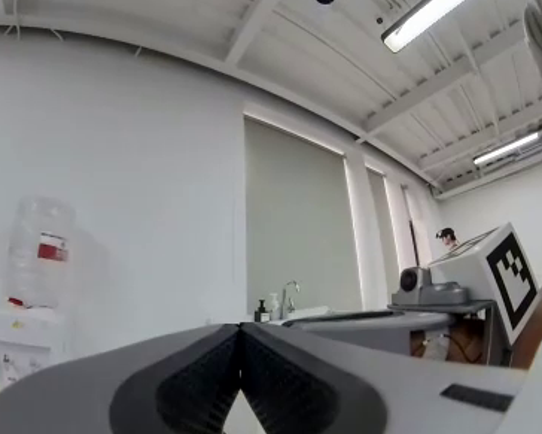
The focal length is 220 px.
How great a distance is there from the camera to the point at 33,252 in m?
0.604

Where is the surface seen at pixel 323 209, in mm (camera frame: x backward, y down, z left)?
(-2232, -72, -525)

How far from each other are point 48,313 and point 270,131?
2.155 meters

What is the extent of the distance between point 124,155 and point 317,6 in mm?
1869

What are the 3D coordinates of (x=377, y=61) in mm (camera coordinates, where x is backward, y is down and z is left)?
(-1923, -1529, -1113)

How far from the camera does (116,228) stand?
1064 millimetres

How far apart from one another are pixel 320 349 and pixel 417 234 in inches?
164.07

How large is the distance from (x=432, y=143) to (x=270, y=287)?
3491mm

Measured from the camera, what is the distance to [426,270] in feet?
0.563

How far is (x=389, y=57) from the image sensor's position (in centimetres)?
186.7

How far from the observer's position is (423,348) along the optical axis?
11.3 cm

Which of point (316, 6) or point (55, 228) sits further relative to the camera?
point (316, 6)

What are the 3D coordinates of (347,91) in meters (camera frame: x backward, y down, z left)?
(-2.299, -1.383, -0.889)

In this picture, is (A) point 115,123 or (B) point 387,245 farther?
(B) point 387,245

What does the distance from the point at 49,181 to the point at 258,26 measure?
1.804 m

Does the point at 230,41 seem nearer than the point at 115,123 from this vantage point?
No

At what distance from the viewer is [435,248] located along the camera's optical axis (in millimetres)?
3548

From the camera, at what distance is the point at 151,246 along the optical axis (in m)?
1.151

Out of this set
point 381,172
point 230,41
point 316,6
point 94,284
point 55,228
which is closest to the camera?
point 55,228

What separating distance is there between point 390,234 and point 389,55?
86.20 inches

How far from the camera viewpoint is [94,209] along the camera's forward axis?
1012 millimetres

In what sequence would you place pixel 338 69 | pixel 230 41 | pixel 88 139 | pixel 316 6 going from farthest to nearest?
pixel 338 69
pixel 230 41
pixel 316 6
pixel 88 139

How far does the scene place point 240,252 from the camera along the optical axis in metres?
1.476
